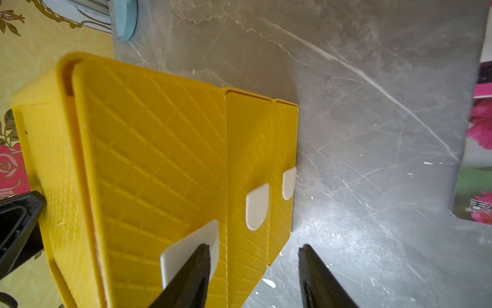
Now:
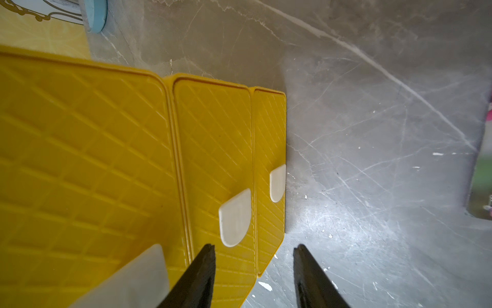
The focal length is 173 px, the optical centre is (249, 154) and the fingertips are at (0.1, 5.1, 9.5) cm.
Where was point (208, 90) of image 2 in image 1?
[245, 100]
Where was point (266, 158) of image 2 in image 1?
[280, 160]
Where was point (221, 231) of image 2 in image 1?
[246, 215]
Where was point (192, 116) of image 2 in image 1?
[233, 120]
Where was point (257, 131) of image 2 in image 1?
[275, 136]
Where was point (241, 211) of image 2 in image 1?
[261, 201]
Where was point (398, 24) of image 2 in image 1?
[395, 54]
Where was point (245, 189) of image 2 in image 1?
[265, 183]
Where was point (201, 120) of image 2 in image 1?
[238, 123]
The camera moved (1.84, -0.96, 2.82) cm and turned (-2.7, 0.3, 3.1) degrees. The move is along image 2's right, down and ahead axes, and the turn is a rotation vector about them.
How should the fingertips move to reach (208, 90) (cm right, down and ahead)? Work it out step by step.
Match in image 1: (245, 100)
Lens distortion: small
Without the rotation = (245, 100) rotated by (2.7, -0.3, -3.1) degrees = (241, 91)
Disparity in x = 241 - 208 = 33 px
Pixels from centre = 241 - 249 = -8 px
Depth = (focal length · move right - pixels from centre · move ahead) / disparity = (173 · 1.84 - (-8) · 2.82) / 33 = (318.32 - (-22.56)) / 33 = 340.88 / 33 = 10.3 cm
Right of the camera ≈ -2.5 cm
Down from the camera ≈ -3.6 cm
Offset = (right, down, depth) - fingertips = (-2.5, -3.6, 10.3) - (0.1, 5.1, 9.5) = (-2.6, -8.7, 0.8) cm
Between the fingers? no
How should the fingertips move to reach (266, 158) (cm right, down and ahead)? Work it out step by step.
Match in image 1: (280, 160)
Lens distortion: small
Without the rotation = (280, 160) rotated by (2.7, -0.3, -3.1) degrees = (279, 150)
Disparity in x = 279 - 266 = 13 px
Pixels from centre = 279 - 249 = 30 px
Depth = (focal length · move right - pixels from centre · move ahead) / disparity = (173 · 1.84 - 30 · 2.82) / 13 = (318.32 - 84.6) / 13 = 233.72 / 13 = 18.0 cm
Right of the camera = (x - centre x) · depth / focal length = (266 - 249) · 18.0 / 173 = 1.8 cm
Down from the camera = (y - centre y) · depth / focal length = (158 - 154) · 18.0 / 173 = 0.4 cm
Offset = (right, down, depth) - fingertips = (1.8, 0.4, 18.0) - (0.1, 5.1, 9.5) = (1.7, -4.7, 8.5) cm
Between the fingers? no
